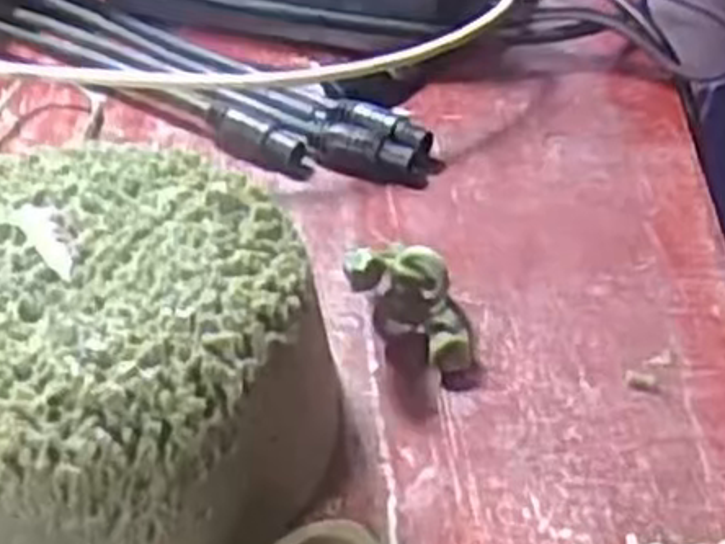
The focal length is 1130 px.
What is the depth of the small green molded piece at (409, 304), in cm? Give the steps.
Opposite edges: (387, 245), (446, 380)
Physical size ≈ 3.6 cm
Apparent size = sqrt((446 - 387)^2 + (380 - 245)^2) = 147 px
Depth = focal length * physical size / apparent size = 1130 * 3.6 / 147 = 27.7 cm
